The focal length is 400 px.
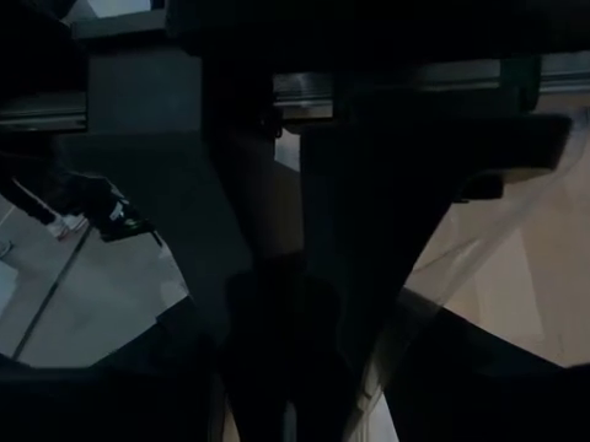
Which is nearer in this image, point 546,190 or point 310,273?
point 310,273

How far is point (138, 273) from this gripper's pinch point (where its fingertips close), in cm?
198.7

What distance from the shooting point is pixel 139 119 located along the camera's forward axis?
6.5 centimetres

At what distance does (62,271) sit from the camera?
2314 mm

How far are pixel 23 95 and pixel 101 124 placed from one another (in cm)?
2.6

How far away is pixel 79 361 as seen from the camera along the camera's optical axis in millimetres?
1702

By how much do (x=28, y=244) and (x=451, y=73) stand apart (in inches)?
135.74

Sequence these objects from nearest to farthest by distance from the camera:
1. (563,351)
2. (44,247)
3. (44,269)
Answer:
(563,351) < (44,269) < (44,247)

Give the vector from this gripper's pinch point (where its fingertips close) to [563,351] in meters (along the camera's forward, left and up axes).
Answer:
(0.208, -0.202, -0.080)

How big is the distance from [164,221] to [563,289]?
37.3cm

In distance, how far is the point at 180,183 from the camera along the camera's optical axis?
0.067 m

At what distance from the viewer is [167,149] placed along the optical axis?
0.065 meters

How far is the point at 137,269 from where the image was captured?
1943 millimetres

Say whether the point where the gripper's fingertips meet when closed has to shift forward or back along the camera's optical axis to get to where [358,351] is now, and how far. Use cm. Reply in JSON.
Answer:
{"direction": "back", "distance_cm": 3.5}

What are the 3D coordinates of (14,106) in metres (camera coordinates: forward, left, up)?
(0.076, 0.058, 0.024)

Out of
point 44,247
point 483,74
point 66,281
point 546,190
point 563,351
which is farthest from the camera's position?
point 44,247

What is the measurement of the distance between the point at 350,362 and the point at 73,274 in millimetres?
2551

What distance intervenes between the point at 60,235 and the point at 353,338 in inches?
120.43

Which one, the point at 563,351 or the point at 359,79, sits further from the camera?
the point at 563,351

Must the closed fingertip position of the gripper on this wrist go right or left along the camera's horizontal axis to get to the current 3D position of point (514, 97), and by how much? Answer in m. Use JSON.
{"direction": "right", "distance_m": 0.032}

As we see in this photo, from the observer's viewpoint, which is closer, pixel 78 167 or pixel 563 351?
pixel 78 167

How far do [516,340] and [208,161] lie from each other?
0.350m

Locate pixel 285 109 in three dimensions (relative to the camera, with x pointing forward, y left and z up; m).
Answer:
(0.075, 0.002, 0.021)

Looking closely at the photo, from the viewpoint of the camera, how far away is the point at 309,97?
0.229ft

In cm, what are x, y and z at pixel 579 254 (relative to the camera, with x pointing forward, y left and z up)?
(35.8, -24.0, -2.9)

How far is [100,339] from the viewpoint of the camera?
1727 mm

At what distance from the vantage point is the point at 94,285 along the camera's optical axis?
6.732 ft
